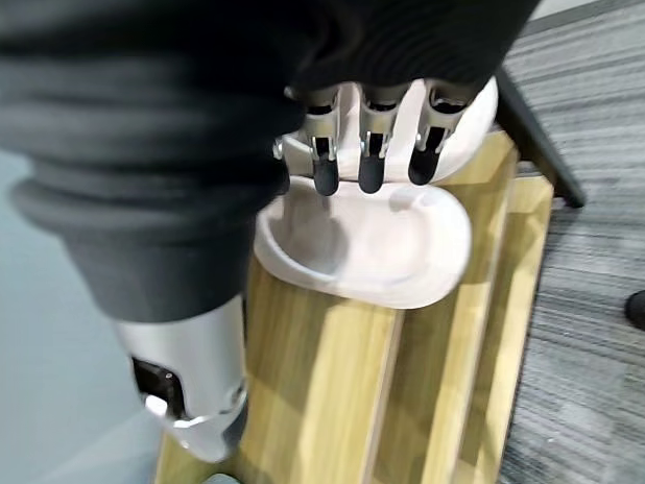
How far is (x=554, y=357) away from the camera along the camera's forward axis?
553 millimetres

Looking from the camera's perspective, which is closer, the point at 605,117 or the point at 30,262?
the point at 30,262

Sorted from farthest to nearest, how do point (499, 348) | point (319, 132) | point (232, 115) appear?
point (499, 348)
point (319, 132)
point (232, 115)

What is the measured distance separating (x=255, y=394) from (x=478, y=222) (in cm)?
33.3

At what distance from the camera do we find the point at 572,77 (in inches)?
23.99

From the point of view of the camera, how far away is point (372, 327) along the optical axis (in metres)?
0.281

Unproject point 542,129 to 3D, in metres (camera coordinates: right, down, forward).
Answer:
(0.231, -0.117, 0.361)

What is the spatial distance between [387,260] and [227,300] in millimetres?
213

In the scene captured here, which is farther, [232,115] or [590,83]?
[590,83]

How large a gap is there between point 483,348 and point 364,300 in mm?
369

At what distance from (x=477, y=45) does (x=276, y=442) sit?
0.379m

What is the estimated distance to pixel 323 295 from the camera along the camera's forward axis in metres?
0.331

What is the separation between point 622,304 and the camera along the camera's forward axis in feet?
1.669

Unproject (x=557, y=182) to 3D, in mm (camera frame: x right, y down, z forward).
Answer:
(329, -83, 478)

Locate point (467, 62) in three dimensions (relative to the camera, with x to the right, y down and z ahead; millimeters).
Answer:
(30, -37, 71)

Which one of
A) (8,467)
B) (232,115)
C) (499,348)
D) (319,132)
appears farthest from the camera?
(499,348)

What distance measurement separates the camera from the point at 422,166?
0.159 m

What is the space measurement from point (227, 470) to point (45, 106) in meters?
0.436

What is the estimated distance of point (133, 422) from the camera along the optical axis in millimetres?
336

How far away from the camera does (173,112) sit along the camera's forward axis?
4.2cm

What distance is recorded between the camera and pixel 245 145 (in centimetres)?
5.0

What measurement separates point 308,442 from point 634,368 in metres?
0.498

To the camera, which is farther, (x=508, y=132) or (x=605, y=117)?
(x=605, y=117)
